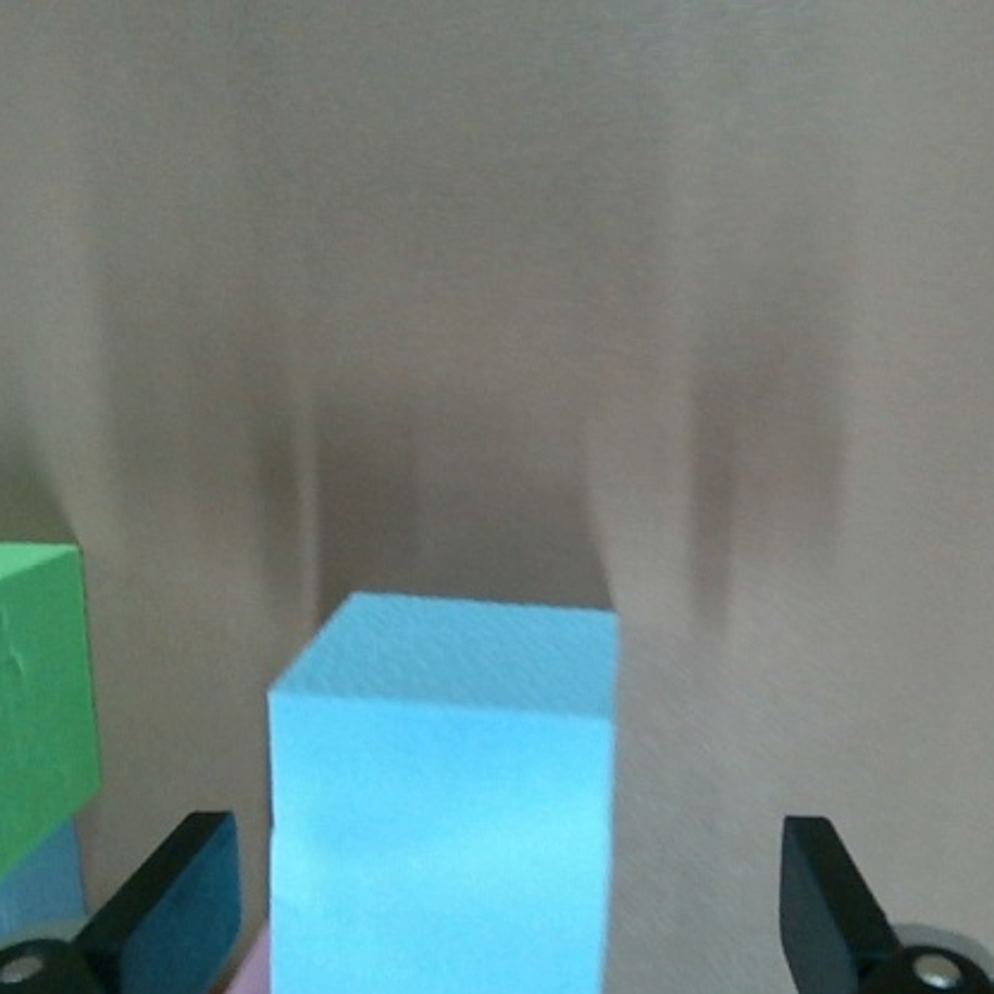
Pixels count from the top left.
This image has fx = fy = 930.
move to the blue block at <446, 809> in tool frame - left by 0.9 centimeters, up by 1.7 centimeters, back by 1.5 centimeters
